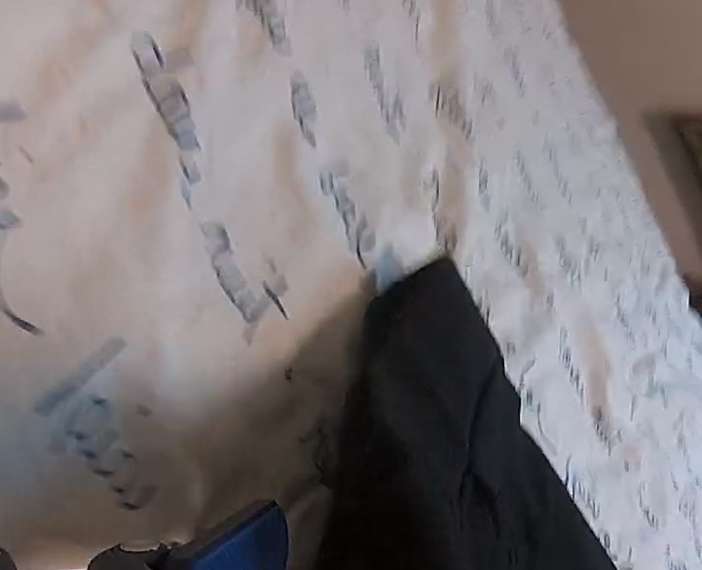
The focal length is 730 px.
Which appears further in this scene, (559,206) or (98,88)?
(559,206)

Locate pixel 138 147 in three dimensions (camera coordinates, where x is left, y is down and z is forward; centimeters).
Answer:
(6.3, -4.0, 20.3)

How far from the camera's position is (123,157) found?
7.75 inches

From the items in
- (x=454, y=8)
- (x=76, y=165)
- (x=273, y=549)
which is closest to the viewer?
(x=273, y=549)

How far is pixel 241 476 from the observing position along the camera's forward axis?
20.7 cm

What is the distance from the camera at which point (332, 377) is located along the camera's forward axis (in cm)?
25.2

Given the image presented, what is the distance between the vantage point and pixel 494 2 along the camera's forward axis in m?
0.50

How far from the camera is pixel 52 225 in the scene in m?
0.17

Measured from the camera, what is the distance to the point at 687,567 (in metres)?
0.49

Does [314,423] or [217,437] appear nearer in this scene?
[217,437]

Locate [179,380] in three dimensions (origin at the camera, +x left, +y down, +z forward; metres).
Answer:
(0.048, 0.026, 0.197)

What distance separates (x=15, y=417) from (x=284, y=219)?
0.13m

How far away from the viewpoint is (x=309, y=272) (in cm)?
25.8

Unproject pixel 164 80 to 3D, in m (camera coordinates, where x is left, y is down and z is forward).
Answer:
(0.061, -0.064, 0.218)

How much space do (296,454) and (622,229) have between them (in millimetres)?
472

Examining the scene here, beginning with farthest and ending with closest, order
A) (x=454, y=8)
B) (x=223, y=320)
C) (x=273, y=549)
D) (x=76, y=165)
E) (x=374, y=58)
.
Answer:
1. (x=454, y=8)
2. (x=374, y=58)
3. (x=223, y=320)
4. (x=76, y=165)
5. (x=273, y=549)

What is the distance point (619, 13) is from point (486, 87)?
1.09 m

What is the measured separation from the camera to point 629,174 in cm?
69.7

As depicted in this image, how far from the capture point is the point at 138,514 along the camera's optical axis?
175 mm

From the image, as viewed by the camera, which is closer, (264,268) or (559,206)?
(264,268)

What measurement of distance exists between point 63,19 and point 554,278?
337mm

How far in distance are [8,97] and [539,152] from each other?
0.39 meters

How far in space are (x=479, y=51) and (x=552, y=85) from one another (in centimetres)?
13.9
